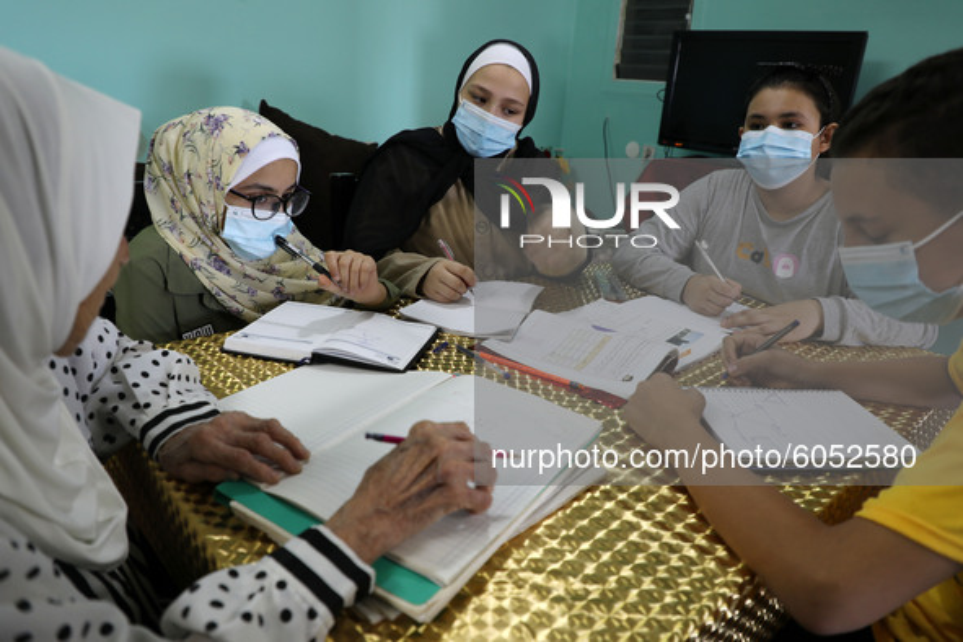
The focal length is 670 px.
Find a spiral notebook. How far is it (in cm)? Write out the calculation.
Position in the image: (800, 429)
Endpoints: (703, 413), (914, 448)
Apparent size = √((914 − 703)² + (448 − 413)²) = 214 px
Physical size ≈ 26.1 cm
Depth = focal length × physical size / apparent size = 670 × 26.1 / 214 = 81.7 cm
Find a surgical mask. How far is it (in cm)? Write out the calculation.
Position in the image: (776, 155)
Endpoints: (737, 157), (812, 149)
Apparent size = √((812 − 737)² + (157 − 149)²) = 75 px
Physical size ≈ 12.0 cm
Depth = focal length × physical size / apparent size = 670 × 12.0 / 75 = 107.2 cm
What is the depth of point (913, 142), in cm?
65.9
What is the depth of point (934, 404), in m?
0.908
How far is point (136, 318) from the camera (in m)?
1.404
